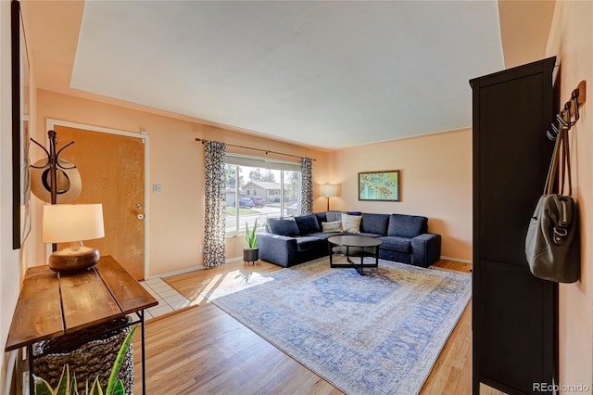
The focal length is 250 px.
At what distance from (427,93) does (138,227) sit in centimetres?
416

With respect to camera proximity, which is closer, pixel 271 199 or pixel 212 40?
pixel 212 40

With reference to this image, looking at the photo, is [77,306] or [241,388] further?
[241,388]

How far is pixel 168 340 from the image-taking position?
216 cm

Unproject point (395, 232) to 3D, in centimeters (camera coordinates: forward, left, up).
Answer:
(498, -199, -70)

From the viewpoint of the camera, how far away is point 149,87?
2748 millimetres

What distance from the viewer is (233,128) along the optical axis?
14.6 feet

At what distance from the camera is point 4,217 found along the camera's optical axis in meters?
0.87

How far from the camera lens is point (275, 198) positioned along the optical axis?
18.3ft

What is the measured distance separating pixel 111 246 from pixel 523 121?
431 centimetres

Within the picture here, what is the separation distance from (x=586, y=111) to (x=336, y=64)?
1766 millimetres

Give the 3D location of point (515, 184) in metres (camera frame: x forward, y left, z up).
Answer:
(1.36, -1.21, 0.07)

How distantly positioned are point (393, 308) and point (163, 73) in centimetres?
342

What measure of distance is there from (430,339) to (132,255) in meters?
3.74

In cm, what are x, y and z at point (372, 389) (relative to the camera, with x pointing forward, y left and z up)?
(164, -50, -128)

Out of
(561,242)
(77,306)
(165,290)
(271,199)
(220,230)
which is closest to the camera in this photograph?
(561,242)

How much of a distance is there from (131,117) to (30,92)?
177 cm

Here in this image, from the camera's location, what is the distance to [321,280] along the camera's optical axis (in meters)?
3.59

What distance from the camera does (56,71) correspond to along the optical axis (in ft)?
7.80

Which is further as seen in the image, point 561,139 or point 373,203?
point 373,203

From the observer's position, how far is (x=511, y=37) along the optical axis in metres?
1.72

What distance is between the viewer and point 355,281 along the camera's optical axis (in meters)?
3.54

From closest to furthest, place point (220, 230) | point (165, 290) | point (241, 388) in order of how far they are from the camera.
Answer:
point (241, 388) → point (165, 290) → point (220, 230)
